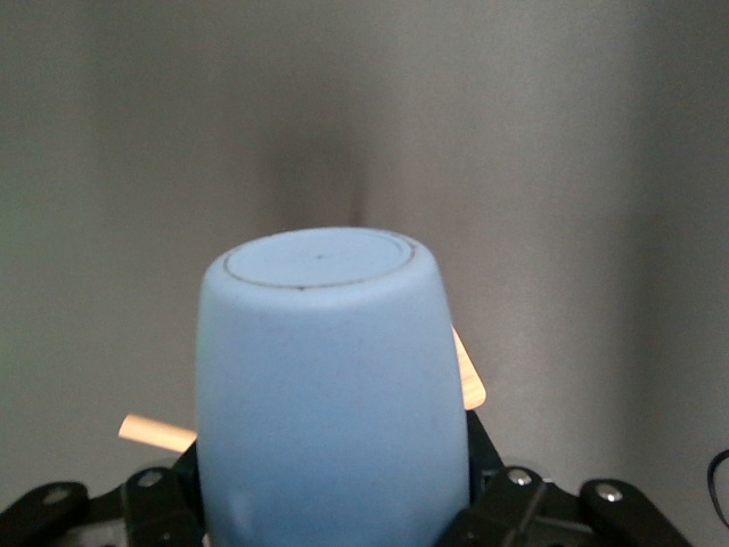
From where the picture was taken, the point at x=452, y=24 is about 16.0 in away.
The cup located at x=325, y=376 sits 4.4 in from the camera.
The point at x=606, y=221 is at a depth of 15.8 in.
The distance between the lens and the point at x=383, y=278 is 4.7 in.
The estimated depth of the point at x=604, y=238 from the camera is 15.9 in.
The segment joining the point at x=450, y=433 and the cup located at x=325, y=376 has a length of 1.8 in.
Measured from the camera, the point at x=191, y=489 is 4.6 in away.
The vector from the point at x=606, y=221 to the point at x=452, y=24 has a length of 9.1 in.
